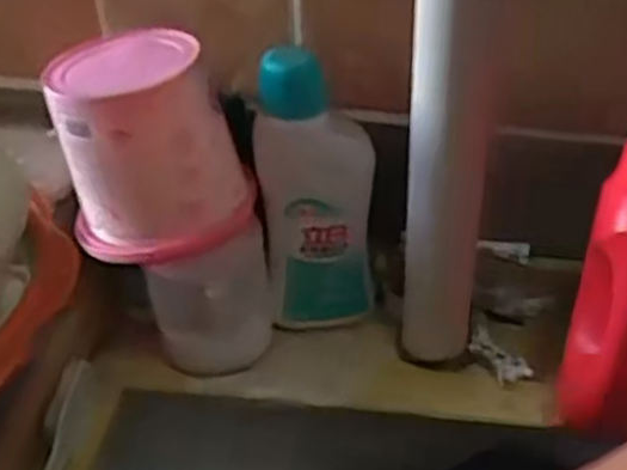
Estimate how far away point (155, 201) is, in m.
0.649
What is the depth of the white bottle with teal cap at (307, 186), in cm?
73.9
